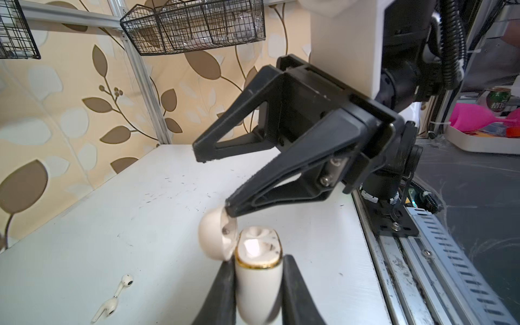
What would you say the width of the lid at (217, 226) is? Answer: 1.9cm
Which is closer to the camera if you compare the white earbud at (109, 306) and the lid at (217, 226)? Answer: the lid
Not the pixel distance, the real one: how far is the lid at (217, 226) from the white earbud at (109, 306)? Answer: 30.6cm
